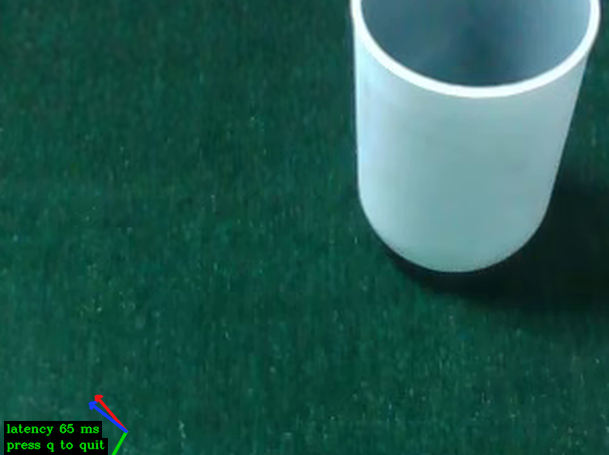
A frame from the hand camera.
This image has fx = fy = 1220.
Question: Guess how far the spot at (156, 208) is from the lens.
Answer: 44.9 cm

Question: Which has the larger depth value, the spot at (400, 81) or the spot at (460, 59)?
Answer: the spot at (460, 59)

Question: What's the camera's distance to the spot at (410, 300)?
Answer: 42.3 cm

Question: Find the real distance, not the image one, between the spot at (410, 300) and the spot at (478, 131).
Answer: 8.9 cm

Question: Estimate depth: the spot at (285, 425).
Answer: 39.6 cm

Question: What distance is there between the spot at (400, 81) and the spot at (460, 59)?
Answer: 7.9 cm

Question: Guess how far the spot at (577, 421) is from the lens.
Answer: 39.6 cm

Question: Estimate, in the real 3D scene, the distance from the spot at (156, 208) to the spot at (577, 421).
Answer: 16.8 cm

